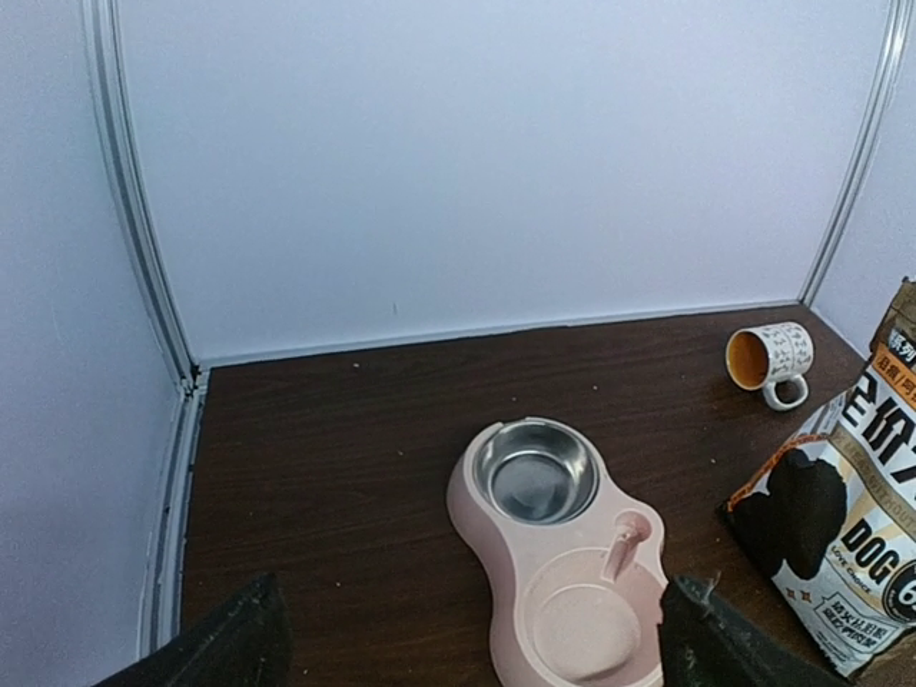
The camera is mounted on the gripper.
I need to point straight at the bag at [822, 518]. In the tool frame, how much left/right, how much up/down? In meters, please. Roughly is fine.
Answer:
0.29 meters right / 0.16 meters down
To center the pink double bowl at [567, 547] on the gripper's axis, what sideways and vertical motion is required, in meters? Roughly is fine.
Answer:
0.08 meters right / 0.21 meters down
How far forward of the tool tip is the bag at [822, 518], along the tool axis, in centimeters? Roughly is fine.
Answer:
Approx. 17 centimeters
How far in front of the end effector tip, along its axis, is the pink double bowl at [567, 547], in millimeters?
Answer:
Approx. 215 millimeters
